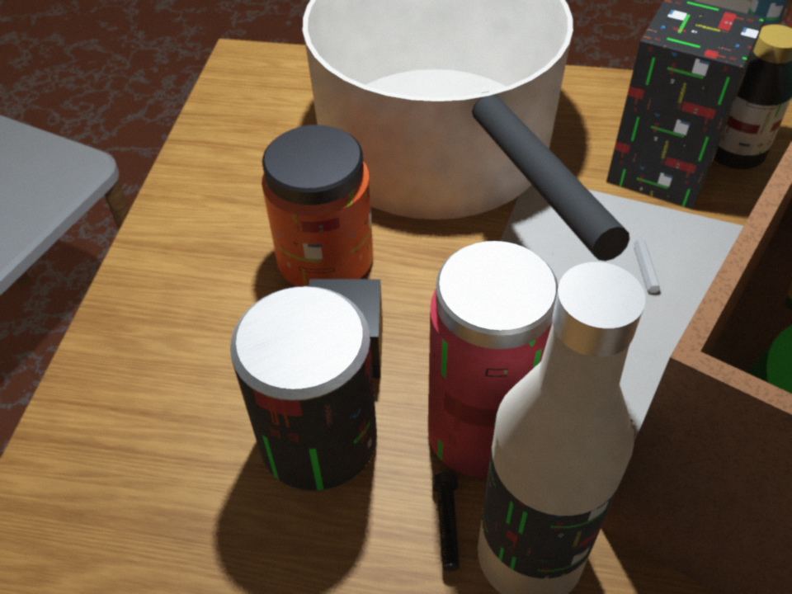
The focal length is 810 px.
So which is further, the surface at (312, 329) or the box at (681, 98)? The box at (681, 98).
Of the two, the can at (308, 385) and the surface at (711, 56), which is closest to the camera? The can at (308, 385).
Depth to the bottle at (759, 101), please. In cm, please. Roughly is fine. About 61 centimetres.
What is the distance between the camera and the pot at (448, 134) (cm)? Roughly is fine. About 57 centimetres.
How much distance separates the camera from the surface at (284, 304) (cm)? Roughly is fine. About 44 centimetres.
